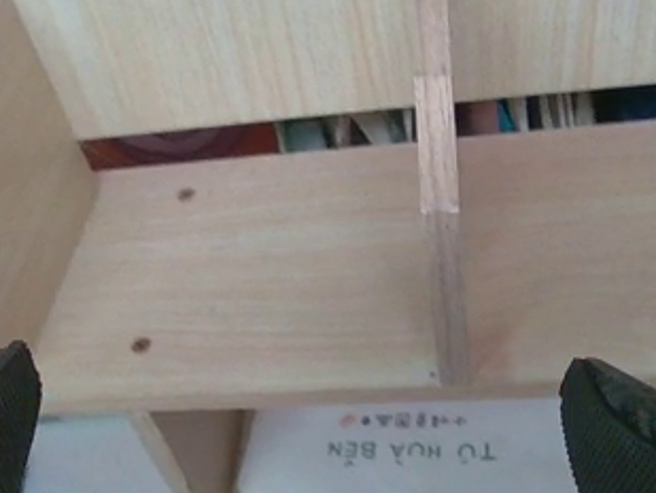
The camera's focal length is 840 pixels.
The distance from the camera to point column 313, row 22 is 36 cm.
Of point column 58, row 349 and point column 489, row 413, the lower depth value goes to point column 58, row 349.
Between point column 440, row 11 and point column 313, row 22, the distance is 9 cm.
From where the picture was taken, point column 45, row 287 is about 37 cm away.
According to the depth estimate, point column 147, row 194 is 42 cm from the camera.
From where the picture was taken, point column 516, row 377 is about 31 cm away.
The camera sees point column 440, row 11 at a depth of 28 cm.
